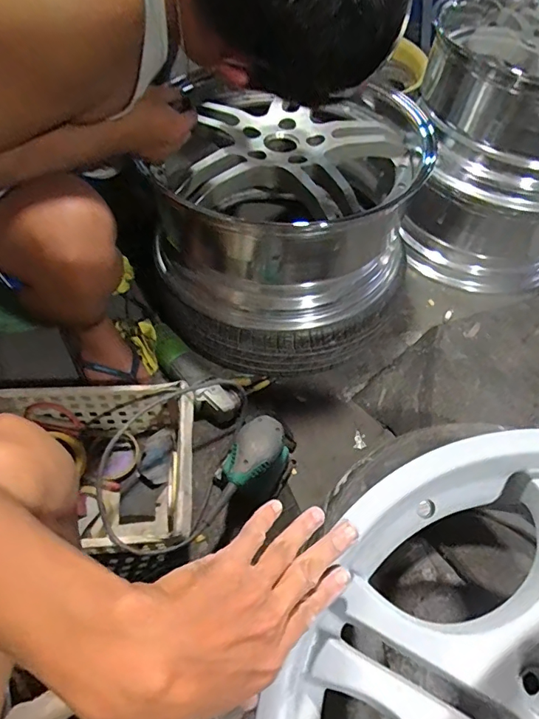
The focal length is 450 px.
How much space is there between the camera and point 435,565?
717mm

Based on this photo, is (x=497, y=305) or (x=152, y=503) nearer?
(x=152, y=503)

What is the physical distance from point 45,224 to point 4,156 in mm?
76

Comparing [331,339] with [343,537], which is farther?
[331,339]

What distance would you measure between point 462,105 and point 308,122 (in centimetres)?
35.0

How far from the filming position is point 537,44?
0.884 meters

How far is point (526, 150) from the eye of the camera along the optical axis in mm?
898

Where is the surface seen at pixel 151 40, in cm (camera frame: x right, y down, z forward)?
(-12.5, -33.7, 47.9)

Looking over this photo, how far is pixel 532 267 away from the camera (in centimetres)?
107.8

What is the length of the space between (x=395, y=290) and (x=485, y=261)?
376 millimetres

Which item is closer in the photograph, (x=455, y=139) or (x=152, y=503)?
(x=152, y=503)

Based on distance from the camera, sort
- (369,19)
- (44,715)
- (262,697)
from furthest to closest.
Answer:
(369,19) > (44,715) > (262,697)

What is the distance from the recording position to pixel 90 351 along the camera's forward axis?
0.872 m

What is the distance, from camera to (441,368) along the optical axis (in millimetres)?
946

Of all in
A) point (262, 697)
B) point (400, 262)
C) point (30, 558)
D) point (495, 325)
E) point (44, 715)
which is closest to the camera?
point (30, 558)

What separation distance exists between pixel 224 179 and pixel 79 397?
1.352ft

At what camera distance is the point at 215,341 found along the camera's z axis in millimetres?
832

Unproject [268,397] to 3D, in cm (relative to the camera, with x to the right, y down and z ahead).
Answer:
(-0.2, 7.5, 89.1)

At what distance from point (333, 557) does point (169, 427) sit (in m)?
0.521

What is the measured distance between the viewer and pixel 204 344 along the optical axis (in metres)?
0.859

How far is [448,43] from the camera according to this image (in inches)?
34.10

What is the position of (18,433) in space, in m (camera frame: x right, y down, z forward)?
(-0.182, 0.054, 0.329)

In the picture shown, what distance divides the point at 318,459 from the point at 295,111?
2.128 feet
